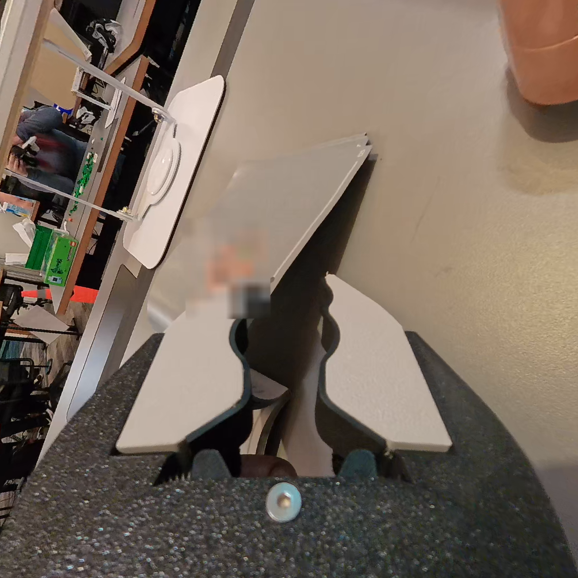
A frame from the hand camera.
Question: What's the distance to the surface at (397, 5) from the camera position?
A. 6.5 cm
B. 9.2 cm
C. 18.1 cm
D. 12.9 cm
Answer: C

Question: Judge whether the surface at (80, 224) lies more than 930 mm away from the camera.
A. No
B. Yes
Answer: B

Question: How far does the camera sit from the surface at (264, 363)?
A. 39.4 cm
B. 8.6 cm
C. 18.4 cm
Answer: C

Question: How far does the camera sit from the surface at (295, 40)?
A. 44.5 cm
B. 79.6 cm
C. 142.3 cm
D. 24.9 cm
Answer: D

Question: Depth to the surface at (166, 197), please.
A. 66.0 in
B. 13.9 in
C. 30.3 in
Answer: B

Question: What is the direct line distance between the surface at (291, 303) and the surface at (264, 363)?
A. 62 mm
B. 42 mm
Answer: B

